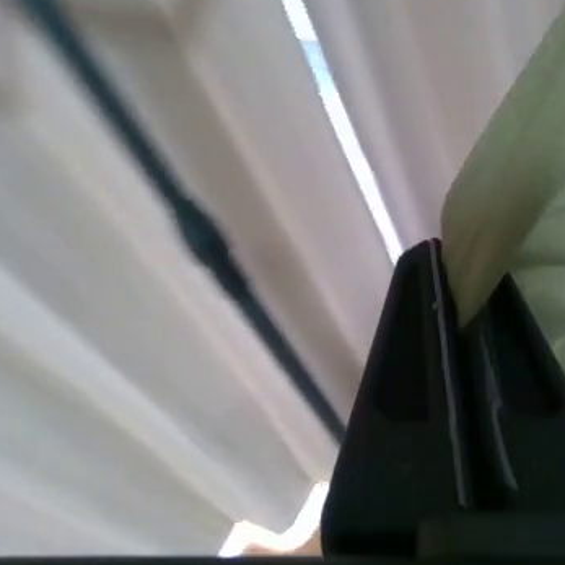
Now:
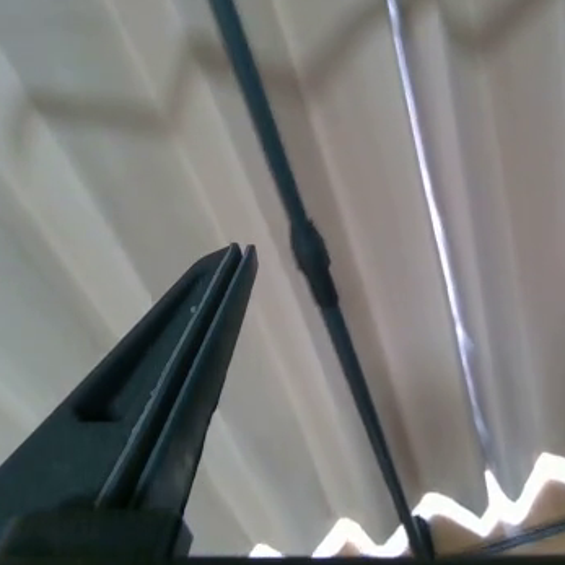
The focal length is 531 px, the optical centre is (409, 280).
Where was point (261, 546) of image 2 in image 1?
[240, 524]
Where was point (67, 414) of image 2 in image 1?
on the gripper
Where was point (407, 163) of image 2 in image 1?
[314, 106]
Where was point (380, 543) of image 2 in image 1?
hidden
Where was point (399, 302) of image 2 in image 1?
[337, 261]
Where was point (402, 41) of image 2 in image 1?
out of view
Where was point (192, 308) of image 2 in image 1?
on the gripper
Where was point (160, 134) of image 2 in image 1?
[1, 108]
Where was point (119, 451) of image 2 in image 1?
on the gripper
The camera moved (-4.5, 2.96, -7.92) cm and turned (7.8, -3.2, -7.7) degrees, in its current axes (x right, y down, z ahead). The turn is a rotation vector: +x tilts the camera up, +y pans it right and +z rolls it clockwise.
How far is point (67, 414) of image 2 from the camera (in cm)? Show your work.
In image 1: it moves with the camera, so can't triangulate
Depth by eye ~ 9.6 cm
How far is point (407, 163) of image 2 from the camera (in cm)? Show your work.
In image 1: (314, 106)
Lens distortion: small
With the camera's turn undone = (314, 106) rotated by (-7.8, 3.2, 7.7) degrees = (365, 175)
Disparity in x = 365 - 407 = -42 px
Pixels from centre = 365 - 409 = -44 px
Depth = (focal length * move right - pixels from centre * move ahead) / disparity = (531 * (-4.5) - (-44) * (-7.92)) / (-42) = (-2389.5 - 348.48) / (-42) = -2737.98 / (-42) = 65.2 cm
